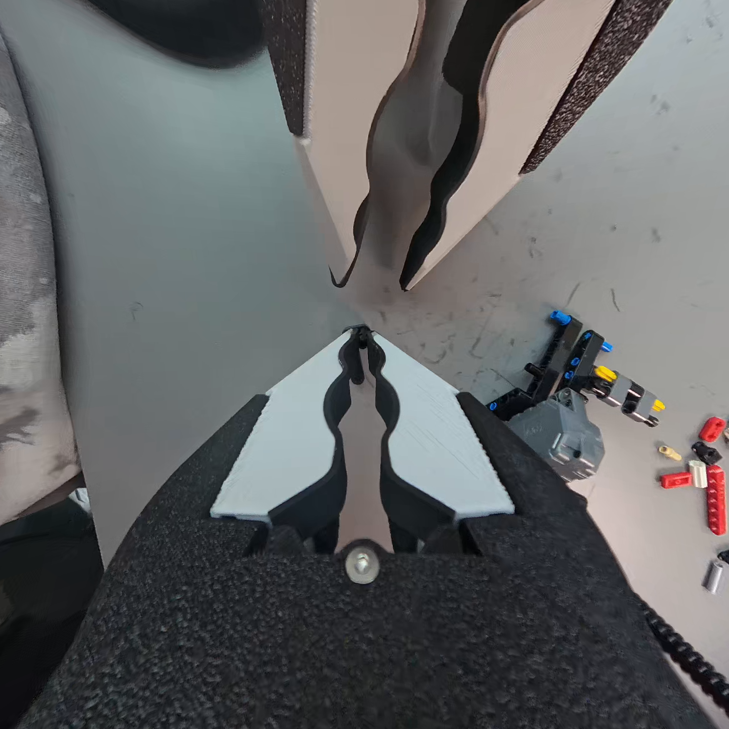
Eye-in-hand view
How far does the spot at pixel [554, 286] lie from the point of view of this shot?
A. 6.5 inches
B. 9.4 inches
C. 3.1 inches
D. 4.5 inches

A. 6.5 inches

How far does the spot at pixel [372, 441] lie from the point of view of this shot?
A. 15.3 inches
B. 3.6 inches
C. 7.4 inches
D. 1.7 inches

C. 7.4 inches

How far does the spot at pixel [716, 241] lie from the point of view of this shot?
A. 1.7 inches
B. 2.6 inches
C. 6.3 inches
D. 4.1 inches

C. 6.3 inches

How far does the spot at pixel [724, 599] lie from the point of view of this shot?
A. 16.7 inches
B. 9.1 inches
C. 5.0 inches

B. 9.1 inches

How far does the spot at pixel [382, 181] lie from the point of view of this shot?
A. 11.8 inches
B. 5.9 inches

B. 5.9 inches

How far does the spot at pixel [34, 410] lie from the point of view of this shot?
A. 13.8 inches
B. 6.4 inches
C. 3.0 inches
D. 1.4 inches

B. 6.4 inches

